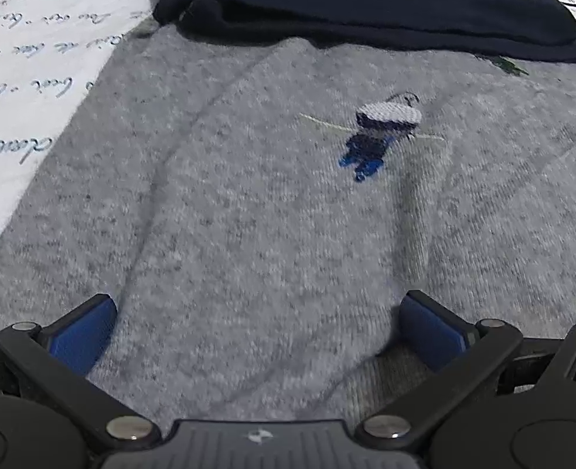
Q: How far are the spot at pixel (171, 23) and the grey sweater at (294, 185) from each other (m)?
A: About 0.200 meters apart.
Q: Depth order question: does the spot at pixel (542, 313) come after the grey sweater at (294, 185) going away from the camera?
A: No
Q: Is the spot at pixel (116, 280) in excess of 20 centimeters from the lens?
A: No
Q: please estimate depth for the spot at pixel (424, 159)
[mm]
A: It's about 201 millimeters away.
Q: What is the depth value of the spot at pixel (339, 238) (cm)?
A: That's 17.2 centimeters.
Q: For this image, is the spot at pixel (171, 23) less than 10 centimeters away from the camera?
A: No
